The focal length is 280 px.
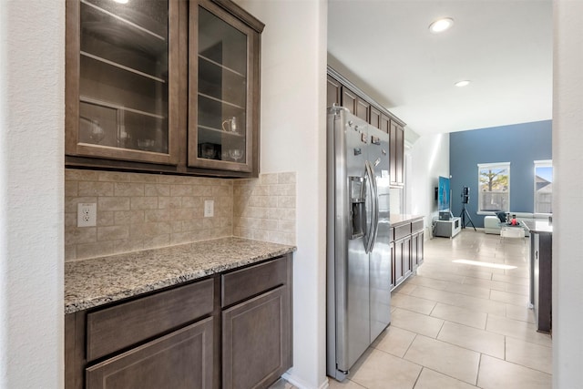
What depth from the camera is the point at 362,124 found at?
2.03 meters

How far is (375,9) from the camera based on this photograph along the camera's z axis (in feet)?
7.09

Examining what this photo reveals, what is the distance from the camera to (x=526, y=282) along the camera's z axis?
3.75 meters

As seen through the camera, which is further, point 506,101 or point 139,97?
point 506,101

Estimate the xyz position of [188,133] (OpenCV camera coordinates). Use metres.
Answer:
(-0.57, -0.33, 1.52)

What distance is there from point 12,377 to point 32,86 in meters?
0.69

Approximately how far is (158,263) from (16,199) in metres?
0.79

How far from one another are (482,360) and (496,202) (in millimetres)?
9161

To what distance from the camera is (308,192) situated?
1740mm

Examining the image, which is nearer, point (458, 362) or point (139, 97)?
point (139, 97)

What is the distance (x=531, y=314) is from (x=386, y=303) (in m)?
1.67

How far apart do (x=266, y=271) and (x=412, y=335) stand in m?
1.63

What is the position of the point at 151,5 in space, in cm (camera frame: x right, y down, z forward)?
(-71, -96, 141)

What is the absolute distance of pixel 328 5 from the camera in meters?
2.16

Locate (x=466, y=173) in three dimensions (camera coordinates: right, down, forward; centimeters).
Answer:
(622, -74, 984)

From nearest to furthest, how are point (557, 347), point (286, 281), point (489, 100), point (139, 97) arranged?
point (557, 347) → point (139, 97) → point (286, 281) → point (489, 100)

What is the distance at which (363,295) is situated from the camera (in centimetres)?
203

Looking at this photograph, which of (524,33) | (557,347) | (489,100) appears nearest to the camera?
(557,347)

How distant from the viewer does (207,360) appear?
130cm

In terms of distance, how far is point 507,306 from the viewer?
9.90 ft

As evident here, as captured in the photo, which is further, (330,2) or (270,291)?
(330,2)

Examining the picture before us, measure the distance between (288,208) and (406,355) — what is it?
147 centimetres

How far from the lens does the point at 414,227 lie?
3.86m
